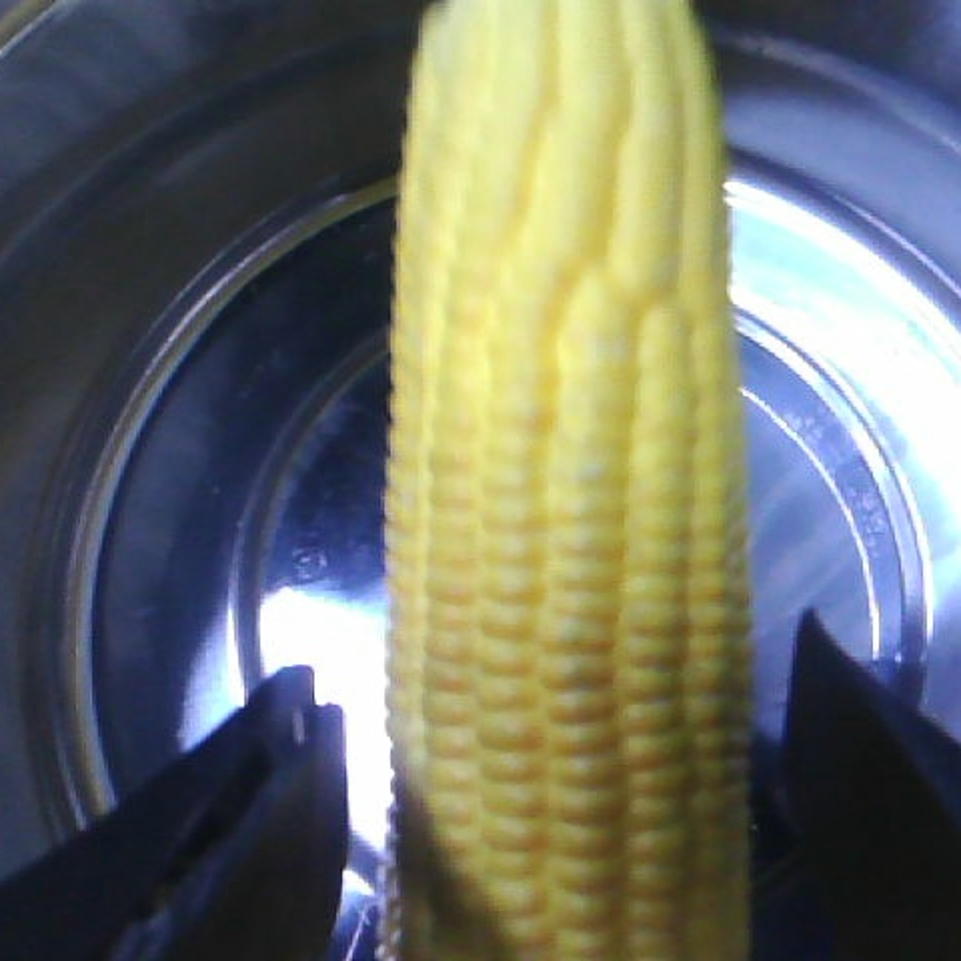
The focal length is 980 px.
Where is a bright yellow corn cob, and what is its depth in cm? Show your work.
Position in the image: (573, 679)
Opposite edges: (389, 479), (741, 482)
Size in pixels = √((741 - 389)² + (482 - 479)²) = 352 px
Physical size ≈ 4.0 cm
Depth = focal length × physical size / size in pixels = 980 × 4.0 / 352 = 11.1 cm
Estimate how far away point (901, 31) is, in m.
0.157
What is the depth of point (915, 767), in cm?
8.4
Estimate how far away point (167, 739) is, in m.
0.170
